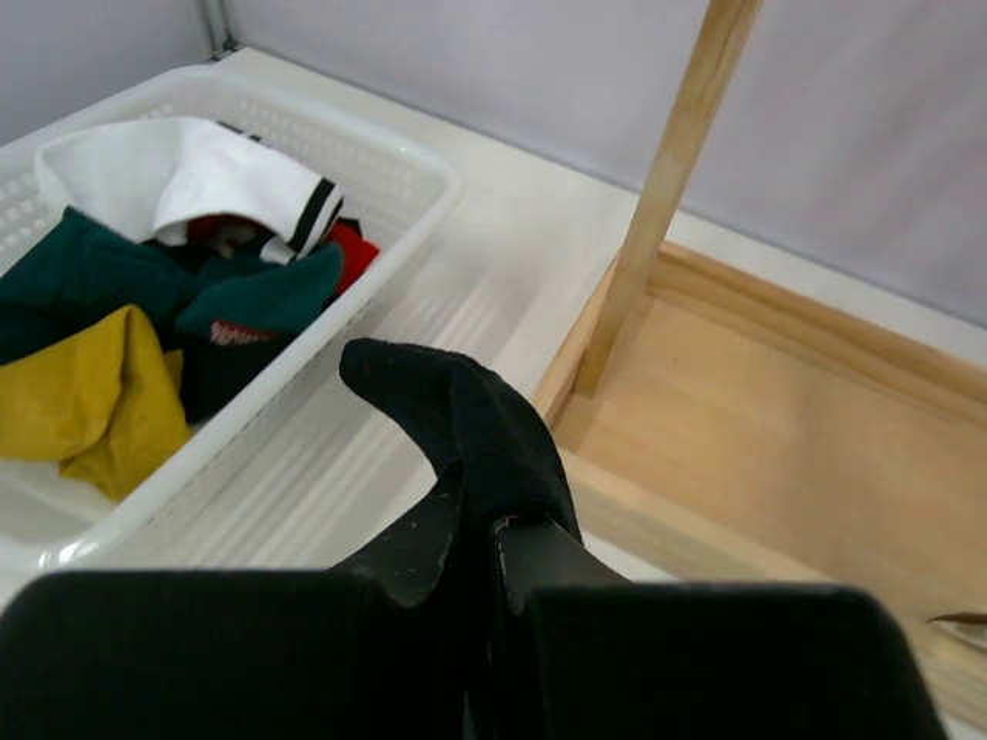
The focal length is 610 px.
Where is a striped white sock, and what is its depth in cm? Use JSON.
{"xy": [187, 176], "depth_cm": 37.6}
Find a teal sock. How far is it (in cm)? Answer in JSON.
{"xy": [77, 278], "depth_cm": 31.9}
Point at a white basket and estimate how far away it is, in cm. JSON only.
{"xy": [404, 142], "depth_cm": 43.4}
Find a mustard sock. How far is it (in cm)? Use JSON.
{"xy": [77, 393], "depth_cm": 31.7}
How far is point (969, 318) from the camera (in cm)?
56.7
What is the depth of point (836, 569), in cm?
37.3
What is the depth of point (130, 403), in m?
0.324
